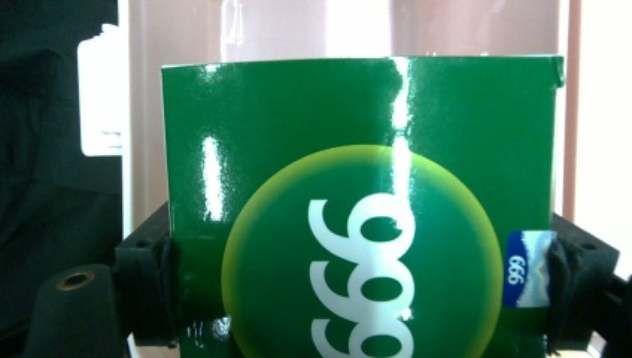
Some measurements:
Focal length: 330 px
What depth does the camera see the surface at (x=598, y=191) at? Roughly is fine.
About 10 in from the camera.
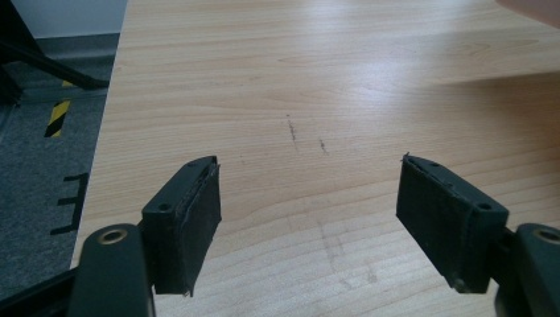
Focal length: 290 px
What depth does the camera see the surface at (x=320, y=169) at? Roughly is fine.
About 8 in from the camera.
